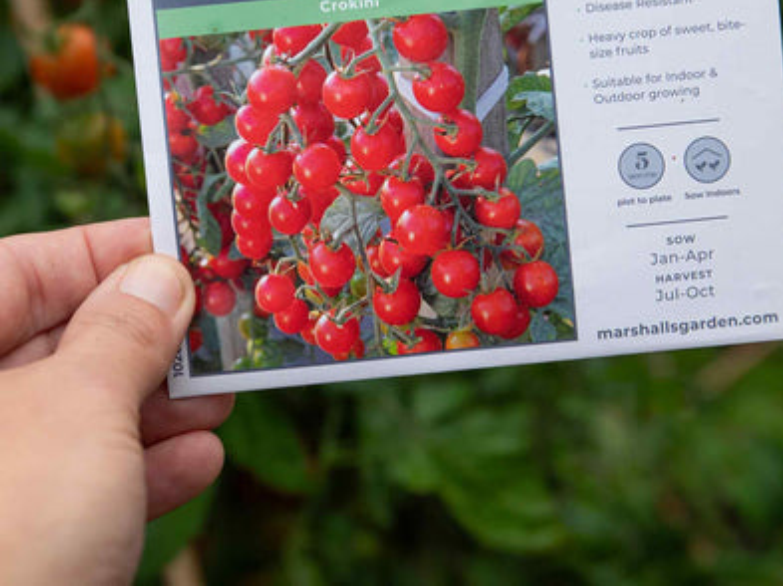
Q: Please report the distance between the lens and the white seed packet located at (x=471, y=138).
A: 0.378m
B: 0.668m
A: A
